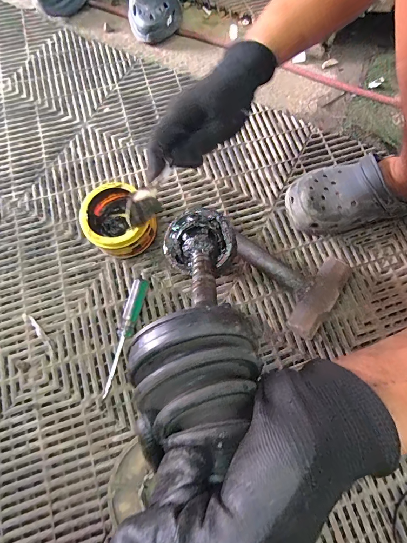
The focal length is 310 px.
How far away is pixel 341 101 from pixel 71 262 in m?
0.595

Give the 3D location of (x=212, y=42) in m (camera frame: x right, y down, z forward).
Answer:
(0.021, -0.499, 0.633)

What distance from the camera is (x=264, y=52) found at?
0.977ft

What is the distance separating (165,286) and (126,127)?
32.2 cm

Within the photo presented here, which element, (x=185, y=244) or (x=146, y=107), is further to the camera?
(x=146, y=107)

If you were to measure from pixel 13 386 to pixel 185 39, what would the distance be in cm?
72.7

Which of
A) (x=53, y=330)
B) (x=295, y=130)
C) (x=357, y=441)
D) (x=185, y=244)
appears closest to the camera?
(x=357, y=441)

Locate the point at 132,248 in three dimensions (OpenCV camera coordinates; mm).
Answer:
(-108, -37, 476)

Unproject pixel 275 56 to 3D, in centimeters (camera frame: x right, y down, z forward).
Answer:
(7.7, -22.7, 30.3)

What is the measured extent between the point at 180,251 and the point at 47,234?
0.952ft

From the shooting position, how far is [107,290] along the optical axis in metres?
0.496

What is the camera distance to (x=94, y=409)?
17.73 inches

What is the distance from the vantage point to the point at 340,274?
1.426ft

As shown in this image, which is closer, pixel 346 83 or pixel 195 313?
pixel 195 313

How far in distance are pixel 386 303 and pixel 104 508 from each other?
483mm

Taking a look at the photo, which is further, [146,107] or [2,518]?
[146,107]

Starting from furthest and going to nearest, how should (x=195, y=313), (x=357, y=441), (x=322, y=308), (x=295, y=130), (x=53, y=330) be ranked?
1. (x=295, y=130)
2. (x=53, y=330)
3. (x=322, y=308)
4. (x=195, y=313)
5. (x=357, y=441)

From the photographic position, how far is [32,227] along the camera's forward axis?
0.530 m

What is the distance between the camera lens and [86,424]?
1.470ft

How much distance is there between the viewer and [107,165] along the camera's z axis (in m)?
0.558

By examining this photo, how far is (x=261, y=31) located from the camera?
29.3 cm

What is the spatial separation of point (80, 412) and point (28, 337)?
134mm

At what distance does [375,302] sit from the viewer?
1.517ft
